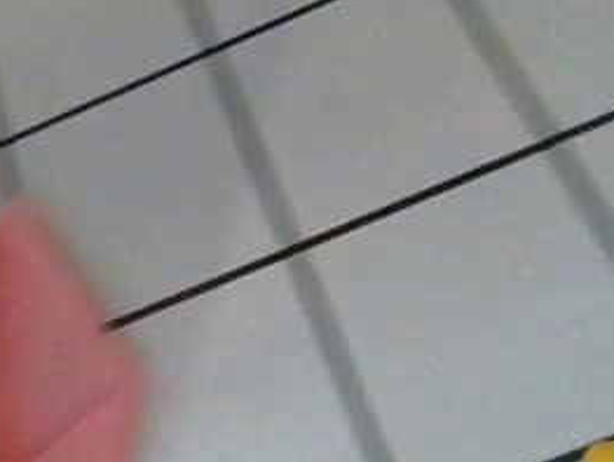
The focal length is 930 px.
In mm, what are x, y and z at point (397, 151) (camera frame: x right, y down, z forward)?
(33, -30, 352)

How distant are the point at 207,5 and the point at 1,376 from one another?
0.178 meters

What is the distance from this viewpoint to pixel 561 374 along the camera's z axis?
12.16 inches

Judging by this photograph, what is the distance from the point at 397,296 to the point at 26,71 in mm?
196

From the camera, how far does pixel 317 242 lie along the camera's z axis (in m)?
0.346

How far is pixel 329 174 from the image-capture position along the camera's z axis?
353 mm

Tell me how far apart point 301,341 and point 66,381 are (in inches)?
3.45

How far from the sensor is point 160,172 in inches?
14.43

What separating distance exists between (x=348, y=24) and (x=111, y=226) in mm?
127

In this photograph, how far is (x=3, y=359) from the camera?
13.55 inches

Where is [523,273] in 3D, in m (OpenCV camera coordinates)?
(0.072, 0.014, 0.325)

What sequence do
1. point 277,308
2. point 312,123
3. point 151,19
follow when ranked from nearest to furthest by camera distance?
point 277,308 → point 312,123 → point 151,19

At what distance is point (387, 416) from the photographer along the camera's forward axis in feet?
1.025

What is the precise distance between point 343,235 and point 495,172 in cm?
5.9

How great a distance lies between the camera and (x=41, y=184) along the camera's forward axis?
375 mm

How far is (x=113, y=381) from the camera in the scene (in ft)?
1.094

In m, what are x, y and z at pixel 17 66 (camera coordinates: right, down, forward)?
(-0.131, -0.074, 0.403)

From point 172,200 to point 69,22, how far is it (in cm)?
11.0

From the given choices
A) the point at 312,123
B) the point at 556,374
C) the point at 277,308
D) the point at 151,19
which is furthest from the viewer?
the point at 151,19

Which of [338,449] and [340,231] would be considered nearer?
[338,449]

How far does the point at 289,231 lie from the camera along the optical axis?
0.346m

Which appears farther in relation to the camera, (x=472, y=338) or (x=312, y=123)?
(x=312, y=123)
